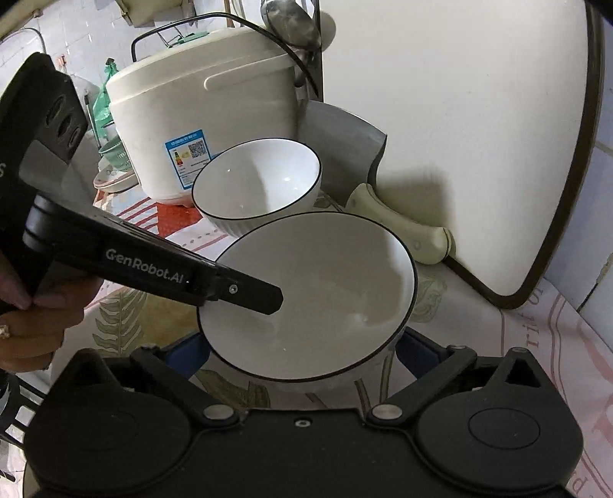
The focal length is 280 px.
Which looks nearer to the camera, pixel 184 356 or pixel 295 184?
pixel 184 356

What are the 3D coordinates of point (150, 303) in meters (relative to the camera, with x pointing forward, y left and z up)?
(0.236, 0.140, -0.035)

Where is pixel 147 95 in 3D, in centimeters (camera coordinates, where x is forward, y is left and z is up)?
(22.5, 16.0, 17.6)

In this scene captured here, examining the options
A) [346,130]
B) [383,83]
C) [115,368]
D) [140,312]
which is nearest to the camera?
[115,368]

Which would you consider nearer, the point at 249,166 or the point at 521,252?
the point at 521,252

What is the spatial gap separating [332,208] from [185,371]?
0.713 feet

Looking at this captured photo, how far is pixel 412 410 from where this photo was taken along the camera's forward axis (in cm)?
5.6

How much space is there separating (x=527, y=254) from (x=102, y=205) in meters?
0.618

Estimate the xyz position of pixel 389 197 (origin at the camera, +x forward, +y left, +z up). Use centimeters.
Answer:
(24.3, -7.9, 6.1)

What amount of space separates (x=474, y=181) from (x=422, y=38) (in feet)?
0.360

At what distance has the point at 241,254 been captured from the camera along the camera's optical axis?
0.165m

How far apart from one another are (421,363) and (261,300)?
0.078 meters

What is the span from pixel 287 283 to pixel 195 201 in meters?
0.120

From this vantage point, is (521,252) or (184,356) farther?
(521,252)

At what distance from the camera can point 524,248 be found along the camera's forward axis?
138 mm

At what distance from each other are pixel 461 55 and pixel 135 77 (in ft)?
0.964

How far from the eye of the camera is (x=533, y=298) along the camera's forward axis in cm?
16.1

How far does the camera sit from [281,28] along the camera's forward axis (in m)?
0.224

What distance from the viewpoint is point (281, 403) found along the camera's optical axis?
0.514 feet

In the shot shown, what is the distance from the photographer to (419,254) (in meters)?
0.203

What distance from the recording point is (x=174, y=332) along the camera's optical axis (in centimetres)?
20.9

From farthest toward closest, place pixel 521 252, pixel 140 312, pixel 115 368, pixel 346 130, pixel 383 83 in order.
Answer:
pixel 346 130, pixel 140 312, pixel 383 83, pixel 521 252, pixel 115 368

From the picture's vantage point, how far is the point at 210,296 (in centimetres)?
11.8
